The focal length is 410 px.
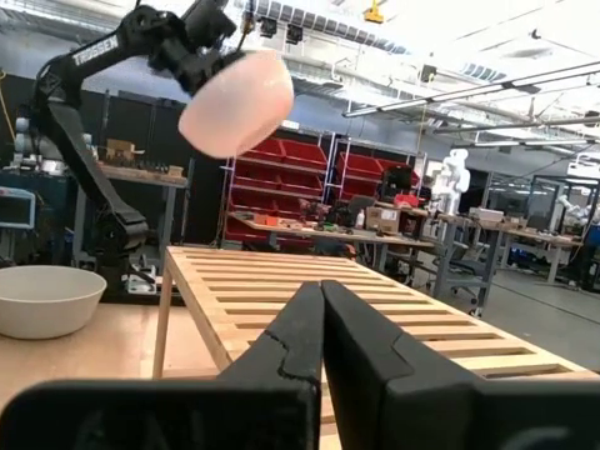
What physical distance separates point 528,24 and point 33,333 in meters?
4.696

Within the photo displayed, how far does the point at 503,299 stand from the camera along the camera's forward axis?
15.285ft

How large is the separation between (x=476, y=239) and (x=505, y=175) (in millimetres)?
2089

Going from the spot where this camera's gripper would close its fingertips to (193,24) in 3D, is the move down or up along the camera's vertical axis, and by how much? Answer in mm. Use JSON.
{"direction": "up", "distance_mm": 339}

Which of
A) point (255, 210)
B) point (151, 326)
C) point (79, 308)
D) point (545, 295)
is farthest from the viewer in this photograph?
point (545, 295)

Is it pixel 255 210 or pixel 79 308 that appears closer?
pixel 79 308

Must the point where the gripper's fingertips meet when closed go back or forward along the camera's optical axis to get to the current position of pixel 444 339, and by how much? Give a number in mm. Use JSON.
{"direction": "forward", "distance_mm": 212}

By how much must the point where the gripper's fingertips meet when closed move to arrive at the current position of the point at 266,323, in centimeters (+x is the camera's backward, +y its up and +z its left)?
(-17.0, -4.9, 2.8)

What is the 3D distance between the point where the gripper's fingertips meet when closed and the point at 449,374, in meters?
0.053

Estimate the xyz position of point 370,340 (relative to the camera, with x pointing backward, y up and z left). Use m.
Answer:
(-0.071, -0.020, -0.012)

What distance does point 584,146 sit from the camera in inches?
221.87

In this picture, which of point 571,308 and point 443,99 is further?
point 443,99

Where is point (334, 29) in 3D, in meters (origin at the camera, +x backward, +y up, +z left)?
(-4.095, 1.977, -0.340)

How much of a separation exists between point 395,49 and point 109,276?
431.9 cm

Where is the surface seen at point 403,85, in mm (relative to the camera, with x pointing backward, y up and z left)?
(-5194, 1769, -1299)

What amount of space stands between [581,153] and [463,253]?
2869mm

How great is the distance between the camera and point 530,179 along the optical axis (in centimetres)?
570.0

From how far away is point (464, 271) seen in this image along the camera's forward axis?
430.6cm

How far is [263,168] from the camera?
4206 mm

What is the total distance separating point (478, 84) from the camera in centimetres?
500.4

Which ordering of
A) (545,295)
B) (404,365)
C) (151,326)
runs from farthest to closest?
(545,295) > (151,326) > (404,365)

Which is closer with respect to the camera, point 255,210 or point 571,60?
point 255,210

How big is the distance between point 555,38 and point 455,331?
4.836 m

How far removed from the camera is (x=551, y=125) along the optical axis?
5.370 metres

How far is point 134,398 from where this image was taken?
0.111 feet

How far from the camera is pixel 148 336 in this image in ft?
1.942

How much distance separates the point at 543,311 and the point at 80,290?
482.9cm
